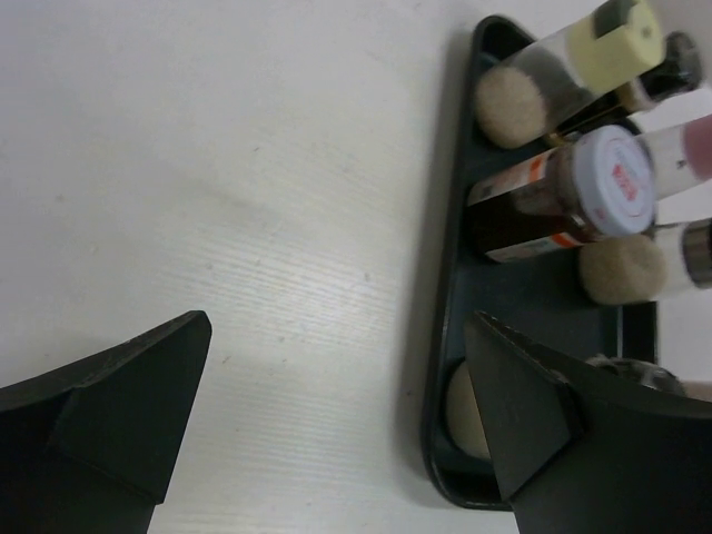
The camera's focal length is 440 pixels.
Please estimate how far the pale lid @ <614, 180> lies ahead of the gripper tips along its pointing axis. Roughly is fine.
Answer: The pale lid @ <614, 180> is 0.10 m ahead.
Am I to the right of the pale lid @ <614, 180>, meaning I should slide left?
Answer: no
